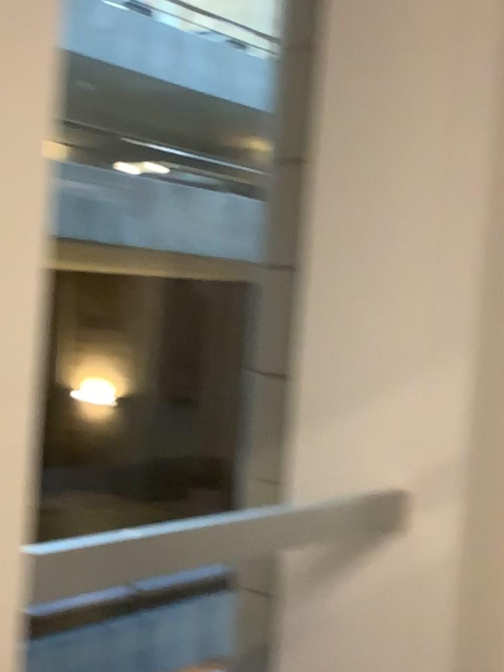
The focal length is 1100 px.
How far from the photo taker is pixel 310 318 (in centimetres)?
392

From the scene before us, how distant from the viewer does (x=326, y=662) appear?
3898 millimetres

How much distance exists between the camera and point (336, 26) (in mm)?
3895

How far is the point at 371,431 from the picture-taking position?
3842mm

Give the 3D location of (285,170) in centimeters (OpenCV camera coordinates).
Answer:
(12, -60, 401)

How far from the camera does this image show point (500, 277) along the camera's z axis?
3.97 m

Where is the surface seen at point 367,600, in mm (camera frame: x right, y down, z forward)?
(402, 925, 3854)

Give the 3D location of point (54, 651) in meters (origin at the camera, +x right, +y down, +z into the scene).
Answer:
(-0.72, 1.15, 3.97)

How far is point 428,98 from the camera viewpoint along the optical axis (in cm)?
379

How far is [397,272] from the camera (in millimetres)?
3820

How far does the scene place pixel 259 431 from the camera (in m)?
4.07

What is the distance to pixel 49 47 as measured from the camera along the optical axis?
7.01 feet
